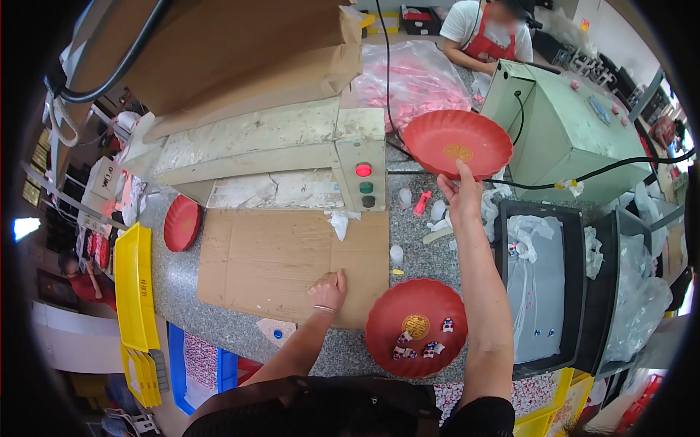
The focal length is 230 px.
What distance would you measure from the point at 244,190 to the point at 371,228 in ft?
1.46

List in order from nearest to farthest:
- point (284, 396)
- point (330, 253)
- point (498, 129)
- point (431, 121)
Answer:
point (284, 396), point (498, 129), point (431, 121), point (330, 253)

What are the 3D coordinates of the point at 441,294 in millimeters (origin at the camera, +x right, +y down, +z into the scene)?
(202, 194, 511)

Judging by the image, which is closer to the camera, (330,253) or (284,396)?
(284,396)

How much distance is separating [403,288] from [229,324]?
1.824 feet

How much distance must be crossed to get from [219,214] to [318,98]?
561mm

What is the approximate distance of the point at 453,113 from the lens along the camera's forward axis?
50.6cm

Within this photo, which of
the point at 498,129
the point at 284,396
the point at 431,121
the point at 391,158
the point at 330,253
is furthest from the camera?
the point at 391,158

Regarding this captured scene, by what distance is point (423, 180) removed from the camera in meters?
0.62

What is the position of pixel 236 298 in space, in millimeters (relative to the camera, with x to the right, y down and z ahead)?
(-390, 259, 594)

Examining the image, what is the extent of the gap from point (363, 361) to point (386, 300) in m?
0.19

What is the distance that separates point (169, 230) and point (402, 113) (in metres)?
1.00

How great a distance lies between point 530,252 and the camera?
47.0cm

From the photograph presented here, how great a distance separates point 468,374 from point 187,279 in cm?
91.3

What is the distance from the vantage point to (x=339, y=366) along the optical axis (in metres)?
0.50

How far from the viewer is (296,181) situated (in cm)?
65.6

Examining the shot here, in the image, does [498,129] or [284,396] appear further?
[498,129]

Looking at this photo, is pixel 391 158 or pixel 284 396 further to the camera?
pixel 391 158

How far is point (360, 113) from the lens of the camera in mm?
363

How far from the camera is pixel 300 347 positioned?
34.0cm

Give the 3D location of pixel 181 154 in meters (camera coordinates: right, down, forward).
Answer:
(-0.465, -0.161, 0.428)

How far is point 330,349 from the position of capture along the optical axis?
51.5 centimetres

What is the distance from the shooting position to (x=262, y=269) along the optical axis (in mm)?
604
